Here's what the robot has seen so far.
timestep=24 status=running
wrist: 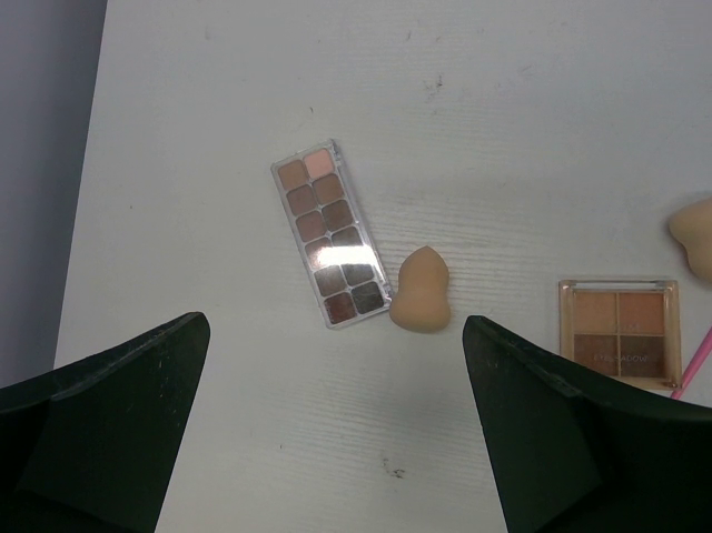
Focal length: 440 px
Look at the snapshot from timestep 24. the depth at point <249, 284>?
Roughly 32.3 cm.
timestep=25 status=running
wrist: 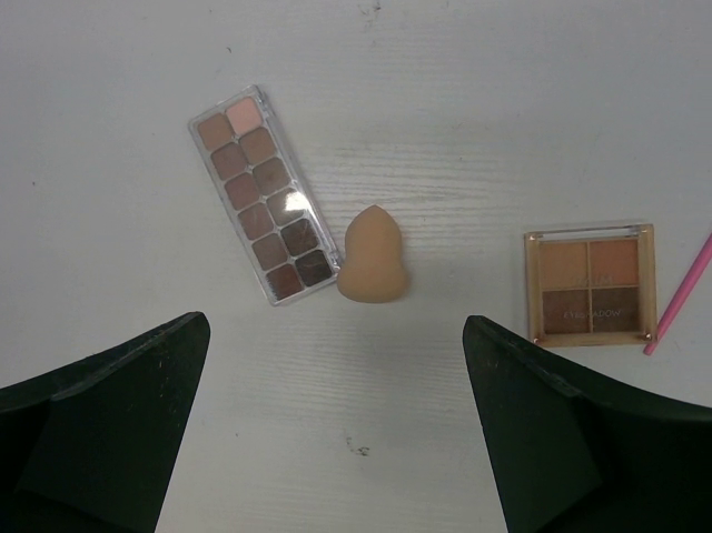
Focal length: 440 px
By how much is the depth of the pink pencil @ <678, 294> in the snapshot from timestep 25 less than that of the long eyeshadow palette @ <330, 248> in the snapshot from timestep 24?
6.9 cm.
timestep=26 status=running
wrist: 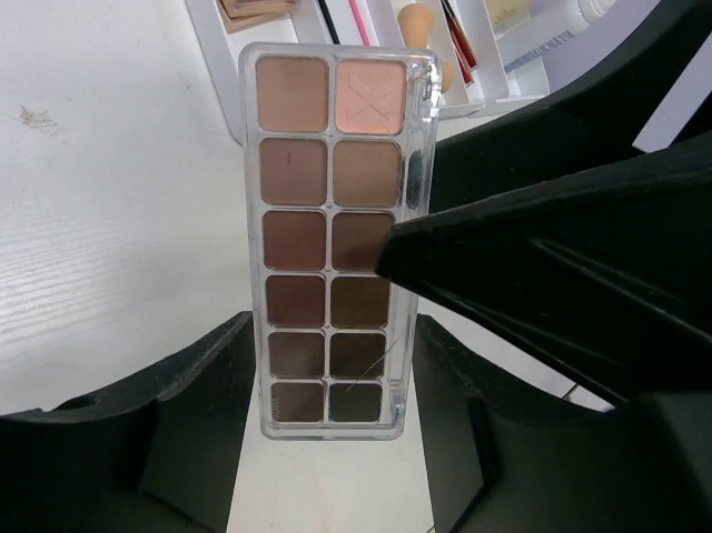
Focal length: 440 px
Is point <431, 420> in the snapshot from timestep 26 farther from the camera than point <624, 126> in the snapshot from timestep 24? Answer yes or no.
No.
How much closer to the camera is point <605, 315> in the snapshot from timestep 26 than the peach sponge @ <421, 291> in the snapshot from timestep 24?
17.3 cm.
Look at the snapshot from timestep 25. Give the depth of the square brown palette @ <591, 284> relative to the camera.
Roughly 24.4 cm.
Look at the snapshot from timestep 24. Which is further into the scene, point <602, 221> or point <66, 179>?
Point <66, 179>.
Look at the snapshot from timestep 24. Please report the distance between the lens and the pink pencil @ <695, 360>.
Roughly 26.3 cm.
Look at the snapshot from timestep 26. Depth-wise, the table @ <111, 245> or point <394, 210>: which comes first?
Point <394, 210>.
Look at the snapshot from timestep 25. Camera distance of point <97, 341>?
Roughly 29.6 cm.
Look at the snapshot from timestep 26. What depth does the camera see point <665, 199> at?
Roughly 8.1 cm.
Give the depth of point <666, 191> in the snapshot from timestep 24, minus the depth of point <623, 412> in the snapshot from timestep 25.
21.0 cm.
